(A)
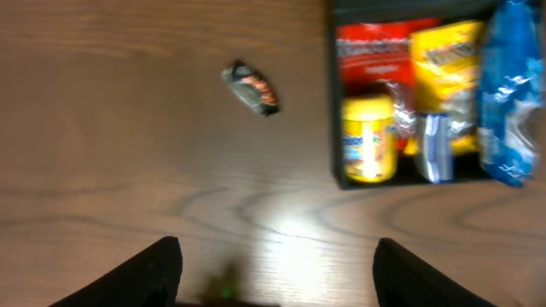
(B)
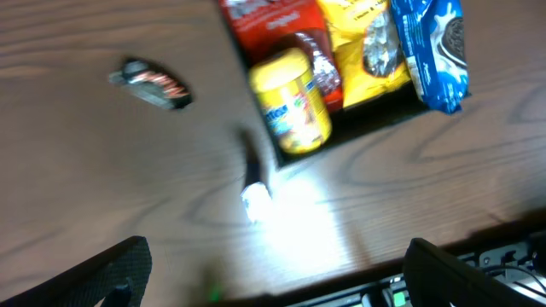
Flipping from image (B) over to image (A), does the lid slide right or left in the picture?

right

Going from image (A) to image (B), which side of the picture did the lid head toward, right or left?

left

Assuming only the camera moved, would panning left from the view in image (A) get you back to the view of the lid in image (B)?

no

